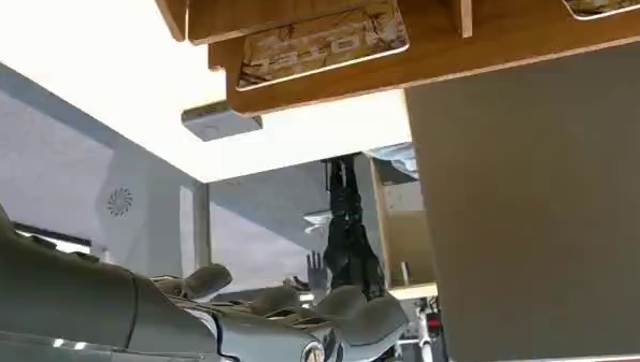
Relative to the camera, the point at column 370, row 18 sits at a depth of 15 centimeters.
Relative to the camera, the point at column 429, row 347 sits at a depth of 459 centimeters.
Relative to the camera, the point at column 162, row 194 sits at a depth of 150 centimeters.
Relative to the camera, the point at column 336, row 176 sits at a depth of 246 centimeters.
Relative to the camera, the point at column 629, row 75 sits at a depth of 30 centimeters.
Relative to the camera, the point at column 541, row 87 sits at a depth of 31 centimeters.
